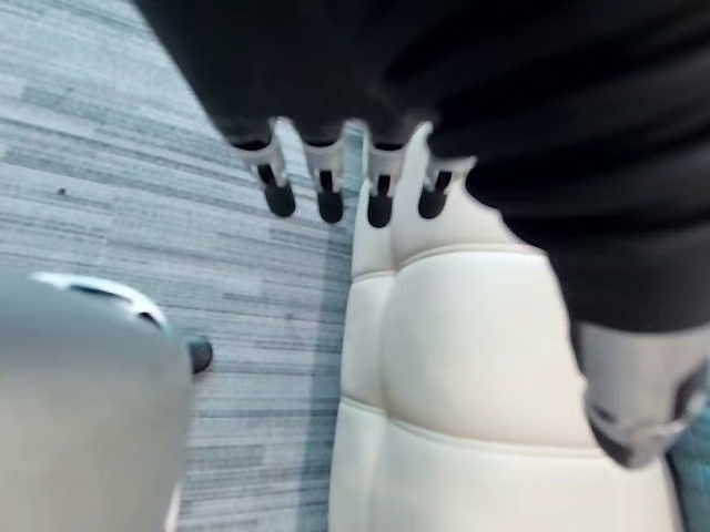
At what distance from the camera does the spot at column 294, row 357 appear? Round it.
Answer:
Close to 61 cm.
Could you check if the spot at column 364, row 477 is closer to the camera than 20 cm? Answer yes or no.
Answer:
no
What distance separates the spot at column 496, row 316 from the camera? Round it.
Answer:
Maybe 34 cm.
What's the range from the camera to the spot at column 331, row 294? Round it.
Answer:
I'd say 66 cm.
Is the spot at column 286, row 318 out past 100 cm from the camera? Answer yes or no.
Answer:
no
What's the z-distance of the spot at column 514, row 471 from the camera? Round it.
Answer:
The camera is 30 cm from the spot at column 514, row 471.
